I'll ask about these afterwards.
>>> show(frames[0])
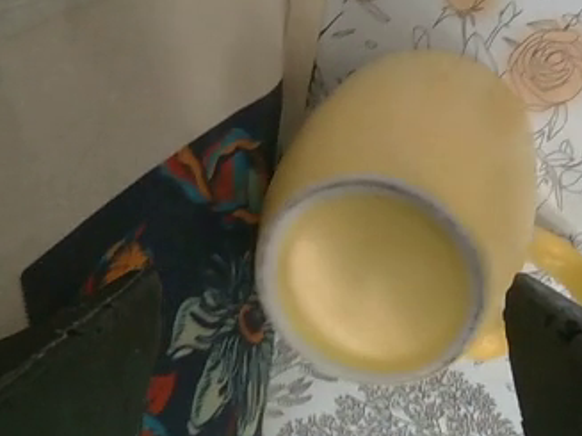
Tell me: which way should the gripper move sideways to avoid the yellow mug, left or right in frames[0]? left
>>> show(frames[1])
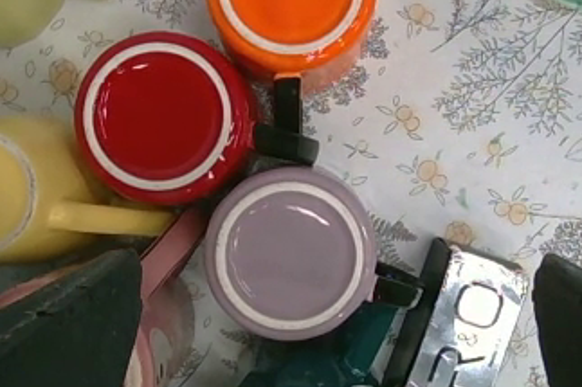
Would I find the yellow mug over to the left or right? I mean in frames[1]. left
